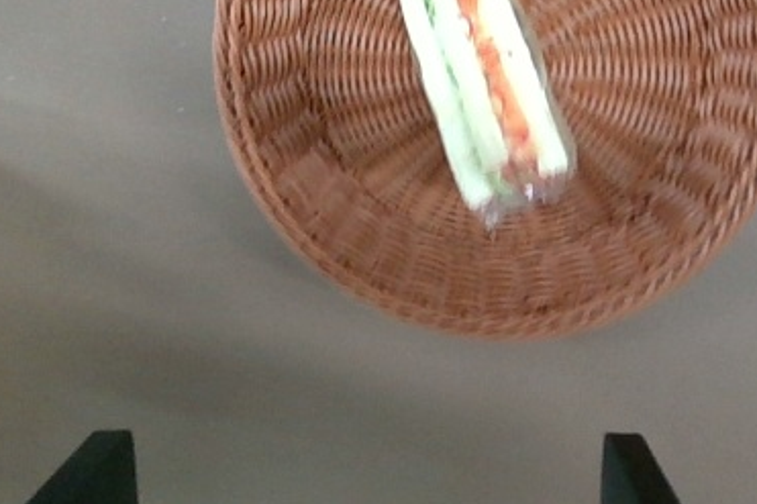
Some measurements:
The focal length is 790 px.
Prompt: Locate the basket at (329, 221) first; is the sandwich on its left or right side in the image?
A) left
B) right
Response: B)

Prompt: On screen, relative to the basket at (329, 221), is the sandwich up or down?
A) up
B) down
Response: A)

